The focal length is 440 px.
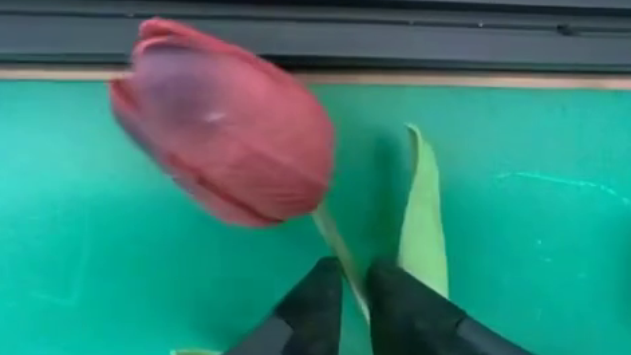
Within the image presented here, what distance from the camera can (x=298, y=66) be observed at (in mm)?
110

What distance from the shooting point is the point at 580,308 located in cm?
13.4

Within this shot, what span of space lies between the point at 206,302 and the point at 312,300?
5.0 cm

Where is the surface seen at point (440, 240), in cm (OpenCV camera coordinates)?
(3.3, 1.7, 11.5)

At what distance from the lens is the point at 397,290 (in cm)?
8.2

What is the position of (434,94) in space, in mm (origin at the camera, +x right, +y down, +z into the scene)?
(32, -22, 120)

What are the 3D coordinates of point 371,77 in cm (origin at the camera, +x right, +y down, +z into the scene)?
(1.5, -2.6, 11.5)

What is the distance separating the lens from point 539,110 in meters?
0.13

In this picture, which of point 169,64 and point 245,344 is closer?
point 245,344

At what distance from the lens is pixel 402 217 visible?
0.12 meters

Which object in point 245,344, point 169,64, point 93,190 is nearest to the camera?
point 245,344

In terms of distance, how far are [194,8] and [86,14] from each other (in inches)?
0.94

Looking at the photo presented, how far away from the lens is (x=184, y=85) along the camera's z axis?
0.09 m

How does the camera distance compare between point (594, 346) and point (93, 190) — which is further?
point (594, 346)

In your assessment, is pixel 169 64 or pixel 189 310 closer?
pixel 169 64

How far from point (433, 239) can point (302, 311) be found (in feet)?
0.17

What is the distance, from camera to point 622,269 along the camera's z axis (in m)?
0.14

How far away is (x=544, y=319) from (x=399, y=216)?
2.32 inches

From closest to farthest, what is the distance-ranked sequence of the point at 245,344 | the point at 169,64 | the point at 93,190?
1. the point at 245,344
2. the point at 169,64
3. the point at 93,190

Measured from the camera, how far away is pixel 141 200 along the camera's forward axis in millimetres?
111

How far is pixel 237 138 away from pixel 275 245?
3.7cm

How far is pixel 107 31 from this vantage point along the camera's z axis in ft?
0.32

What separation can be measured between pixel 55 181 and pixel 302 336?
8.2 centimetres
